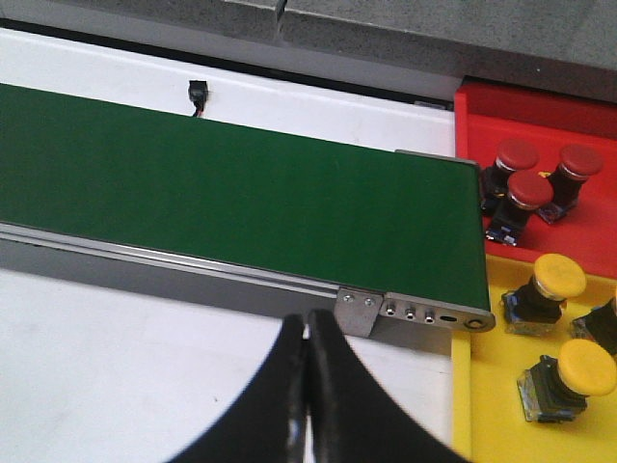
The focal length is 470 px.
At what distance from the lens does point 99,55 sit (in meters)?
0.60

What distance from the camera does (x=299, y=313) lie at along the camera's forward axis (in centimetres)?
38.3

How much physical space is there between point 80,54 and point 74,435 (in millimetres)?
465

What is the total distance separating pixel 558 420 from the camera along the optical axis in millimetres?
347

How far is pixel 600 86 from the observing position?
51.7 cm

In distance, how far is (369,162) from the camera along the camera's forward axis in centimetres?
42.3

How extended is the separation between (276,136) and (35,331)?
10.04 inches

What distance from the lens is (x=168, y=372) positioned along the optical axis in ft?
1.20

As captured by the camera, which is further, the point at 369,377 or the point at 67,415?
the point at 67,415

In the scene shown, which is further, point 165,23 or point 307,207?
point 165,23

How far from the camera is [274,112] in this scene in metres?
0.56

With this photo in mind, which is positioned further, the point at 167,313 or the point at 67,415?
the point at 167,313

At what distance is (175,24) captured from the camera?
565mm

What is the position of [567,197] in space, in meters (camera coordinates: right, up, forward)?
(0.251, 0.022, 0.459)

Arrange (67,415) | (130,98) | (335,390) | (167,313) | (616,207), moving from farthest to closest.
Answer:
1. (130,98)
2. (616,207)
3. (167,313)
4. (67,415)
5. (335,390)

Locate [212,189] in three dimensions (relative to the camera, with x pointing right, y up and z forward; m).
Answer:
(-0.076, 0.025, 0.389)

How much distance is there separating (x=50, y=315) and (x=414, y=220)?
1.000 ft

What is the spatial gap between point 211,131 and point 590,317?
0.36 meters

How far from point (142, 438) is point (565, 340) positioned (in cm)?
34.4

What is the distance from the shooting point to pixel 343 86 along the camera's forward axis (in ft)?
1.97

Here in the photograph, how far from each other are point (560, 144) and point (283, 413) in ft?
1.92

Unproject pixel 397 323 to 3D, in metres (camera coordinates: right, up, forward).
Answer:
(0.078, -0.087, 0.402)

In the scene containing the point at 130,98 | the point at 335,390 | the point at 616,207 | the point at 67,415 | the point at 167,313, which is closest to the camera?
the point at 335,390
